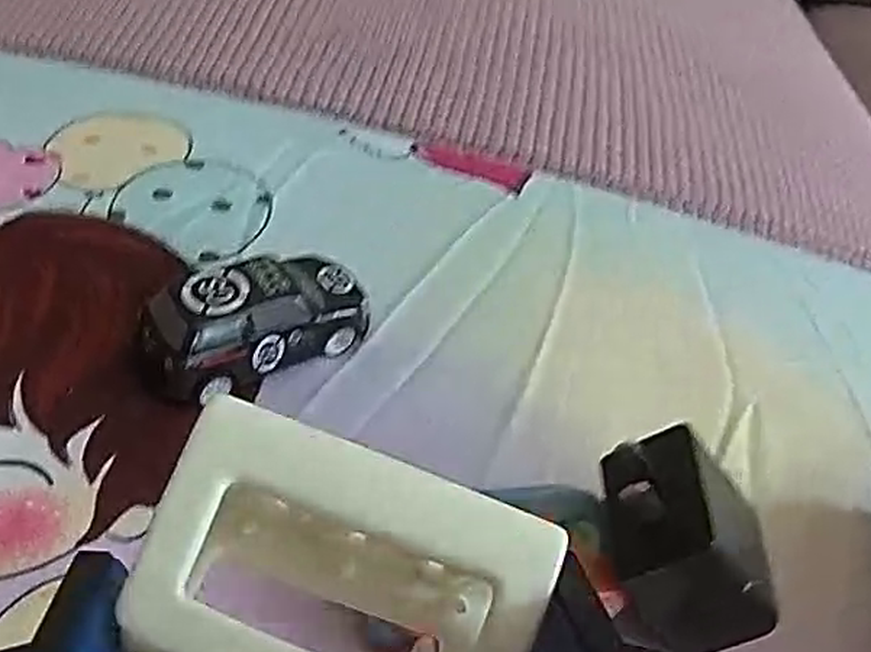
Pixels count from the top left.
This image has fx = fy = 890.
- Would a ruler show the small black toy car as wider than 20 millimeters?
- yep
